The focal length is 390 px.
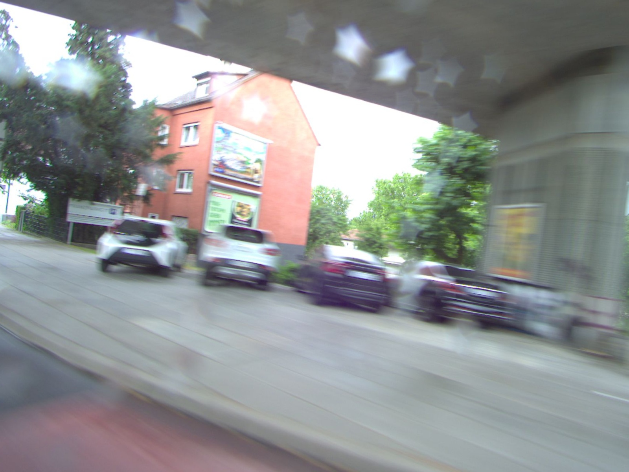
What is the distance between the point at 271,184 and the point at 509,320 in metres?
19.9

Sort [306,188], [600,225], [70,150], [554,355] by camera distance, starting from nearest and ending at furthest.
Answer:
1. [554,355]
2. [600,225]
3. [70,150]
4. [306,188]

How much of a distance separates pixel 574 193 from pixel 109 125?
2030 centimetres

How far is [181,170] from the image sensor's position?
981 inches

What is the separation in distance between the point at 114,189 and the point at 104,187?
43 centimetres

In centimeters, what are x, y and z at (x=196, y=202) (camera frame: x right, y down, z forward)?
(-691, -189, 2335)

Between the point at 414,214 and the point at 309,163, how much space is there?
9.41 metres

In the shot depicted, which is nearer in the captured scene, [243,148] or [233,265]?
[233,265]

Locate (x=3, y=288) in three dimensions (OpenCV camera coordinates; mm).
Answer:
(-5154, 840, 6761)

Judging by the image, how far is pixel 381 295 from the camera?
8407mm

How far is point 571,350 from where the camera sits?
7872mm

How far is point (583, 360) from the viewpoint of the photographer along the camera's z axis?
704 centimetres

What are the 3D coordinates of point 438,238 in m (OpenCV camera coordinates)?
(7.13, 0.14, 21.79)

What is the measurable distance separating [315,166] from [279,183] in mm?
3843

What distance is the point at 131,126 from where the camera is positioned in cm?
1763

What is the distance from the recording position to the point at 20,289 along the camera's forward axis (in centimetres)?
674

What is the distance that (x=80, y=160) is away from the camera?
64.1 feet

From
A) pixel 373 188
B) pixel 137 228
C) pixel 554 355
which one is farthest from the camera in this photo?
pixel 373 188

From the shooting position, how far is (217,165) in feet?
75.8

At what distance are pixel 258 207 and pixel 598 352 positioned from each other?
20.5 m

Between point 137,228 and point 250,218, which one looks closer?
point 137,228

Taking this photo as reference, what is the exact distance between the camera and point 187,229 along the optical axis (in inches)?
881

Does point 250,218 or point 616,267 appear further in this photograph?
point 250,218
